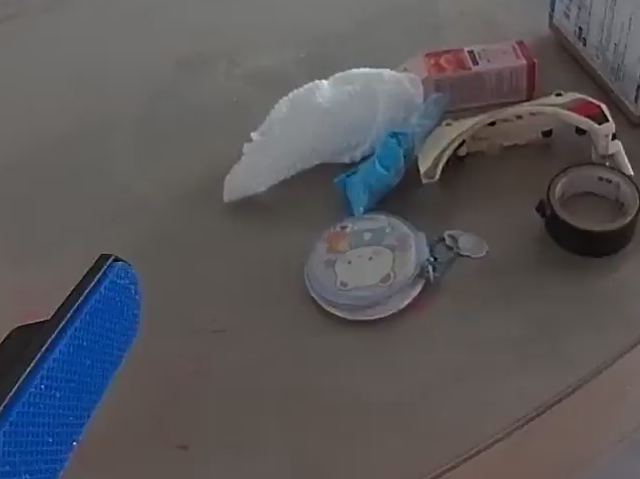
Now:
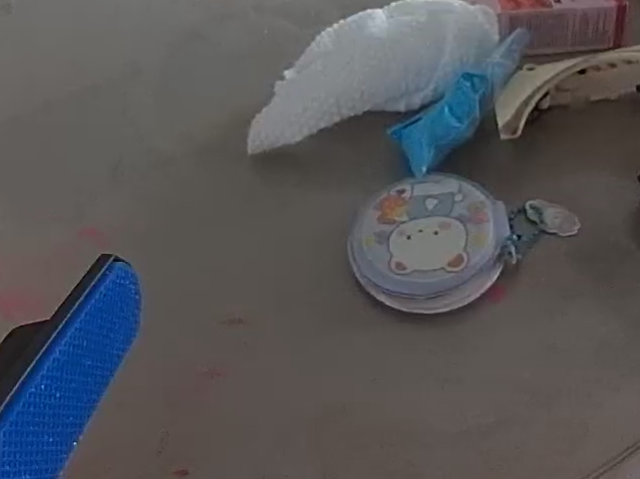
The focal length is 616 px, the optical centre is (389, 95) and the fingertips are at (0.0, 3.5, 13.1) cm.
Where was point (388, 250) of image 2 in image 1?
[334, 272]
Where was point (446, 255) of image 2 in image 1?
[378, 275]
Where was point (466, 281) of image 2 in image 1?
[393, 294]
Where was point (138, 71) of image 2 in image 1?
[119, 120]
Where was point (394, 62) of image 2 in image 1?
[337, 124]
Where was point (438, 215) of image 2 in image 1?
[372, 245]
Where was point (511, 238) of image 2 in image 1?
[429, 260]
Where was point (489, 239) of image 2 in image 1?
[412, 261]
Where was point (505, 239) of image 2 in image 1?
[424, 261]
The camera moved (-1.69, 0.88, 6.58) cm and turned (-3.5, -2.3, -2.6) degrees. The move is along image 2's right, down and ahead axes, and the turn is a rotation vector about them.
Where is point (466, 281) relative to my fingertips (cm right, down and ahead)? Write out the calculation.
Same point in image 1: (393, 294)
Lens distortion: small
Without the rotation = (393, 294) rotated by (3.5, 2.3, 2.6) degrees = (409, 254)
Shift in x = 409 - 466 = -57 px
Pixels from centre = 409 - 389 = 20 px
Depth = (focal length × move right - pixels from centre × move ahead) / shift = (616 × (-1.69) - 20 × 6.58) / (-57) = (-1041.04 - 131.6) / (-57) = -1172.64 / (-57) = 20.6 cm
Right of the camera ≈ 2.7 cm
Down from the camera ≈ 6.4 cm
Offset = (right, down, depth) - fingertips = (2.7, 6.4, 20.6) - (0.0, 3.5, 13.1) = (2.7, 2.9, 7.5) cm
Is that point where the fingertips would close? no
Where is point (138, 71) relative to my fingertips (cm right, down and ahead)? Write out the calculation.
Same point in image 1: (119, 120)
Lens distortion: too large to triangulate
Estimated depth ≈ 34.5 cm
Right of the camera ≈ -14.9 cm
Down from the camera ≈ -1.5 cm
Offset = (right, down, depth) - fingertips = (-14.9, -1.5, 34.5) - (0.0, 3.5, 13.1) = (-14.9, -5.0, 21.4) cm
Is that point where the fingertips would close? no
